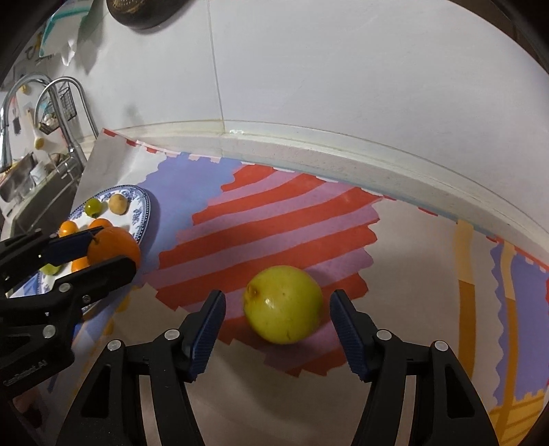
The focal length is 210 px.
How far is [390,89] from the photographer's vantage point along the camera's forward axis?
14.0cm

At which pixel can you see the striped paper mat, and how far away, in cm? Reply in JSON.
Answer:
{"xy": [274, 219], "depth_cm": 20.5}

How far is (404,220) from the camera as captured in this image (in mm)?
191

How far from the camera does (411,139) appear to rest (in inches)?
6.53

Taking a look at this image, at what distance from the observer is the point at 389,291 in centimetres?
14.9

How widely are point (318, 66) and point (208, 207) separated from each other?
188 mm

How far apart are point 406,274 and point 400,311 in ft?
0.116

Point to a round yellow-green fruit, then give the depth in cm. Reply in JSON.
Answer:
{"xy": [283, 303], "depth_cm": 10.4}

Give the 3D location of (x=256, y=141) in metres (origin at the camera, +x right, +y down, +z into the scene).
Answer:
(-0.025, -0.113, 0.236)

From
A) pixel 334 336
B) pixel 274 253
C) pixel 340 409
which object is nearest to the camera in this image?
pixel 340 409

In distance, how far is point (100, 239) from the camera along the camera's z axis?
0.316 feet

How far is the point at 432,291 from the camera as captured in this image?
143 mm

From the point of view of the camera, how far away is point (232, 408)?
0.099 meters

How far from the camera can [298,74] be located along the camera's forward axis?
16.8cm

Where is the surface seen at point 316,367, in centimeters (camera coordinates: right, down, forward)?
(2.6, 8.6, 11.7)

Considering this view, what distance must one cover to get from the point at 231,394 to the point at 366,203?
0.692ft

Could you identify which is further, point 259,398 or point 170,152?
point 170,152

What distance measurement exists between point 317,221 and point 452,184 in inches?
6.30

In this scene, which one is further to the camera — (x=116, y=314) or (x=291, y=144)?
(x=291, y=144)
